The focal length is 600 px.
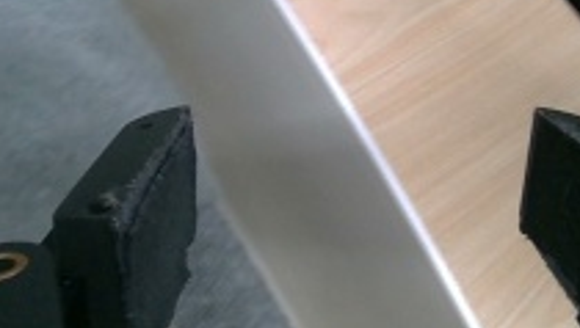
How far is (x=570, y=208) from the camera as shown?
8.8 centimetres

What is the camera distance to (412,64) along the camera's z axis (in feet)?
1.000

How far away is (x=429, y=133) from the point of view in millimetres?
293

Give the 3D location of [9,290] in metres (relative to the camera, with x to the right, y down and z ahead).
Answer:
(-0.028, 0.013, 0.063)

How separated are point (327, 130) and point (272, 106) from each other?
24 mm

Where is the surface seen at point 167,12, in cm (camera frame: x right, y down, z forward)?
(-4.4, -5.5, 21.2)

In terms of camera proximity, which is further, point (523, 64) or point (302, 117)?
point (523, 64)

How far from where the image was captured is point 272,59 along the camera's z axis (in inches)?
7.09

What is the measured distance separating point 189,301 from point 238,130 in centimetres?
6.6

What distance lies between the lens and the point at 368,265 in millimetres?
176

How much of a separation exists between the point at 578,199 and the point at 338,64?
211mm

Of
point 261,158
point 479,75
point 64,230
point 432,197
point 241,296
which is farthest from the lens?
point 479,75

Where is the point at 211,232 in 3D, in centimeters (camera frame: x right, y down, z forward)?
(-2.2, 1.9, 17.5)

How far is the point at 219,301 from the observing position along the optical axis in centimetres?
16.5

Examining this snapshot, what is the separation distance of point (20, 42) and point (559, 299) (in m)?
0.252

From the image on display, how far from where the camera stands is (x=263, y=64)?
18.4 centimetres

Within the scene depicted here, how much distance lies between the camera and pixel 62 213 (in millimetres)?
71

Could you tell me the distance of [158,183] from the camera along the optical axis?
8.2 cm

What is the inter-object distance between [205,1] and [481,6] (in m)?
0.202

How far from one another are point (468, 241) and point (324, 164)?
0.128 metres

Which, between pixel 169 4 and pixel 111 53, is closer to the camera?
pixel 111 53

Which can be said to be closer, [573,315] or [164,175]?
[164,175]

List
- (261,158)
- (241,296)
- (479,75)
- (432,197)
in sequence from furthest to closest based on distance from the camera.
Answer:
1. (479,75)
2. (432,197)
3. (261,158)
4. (241,296)
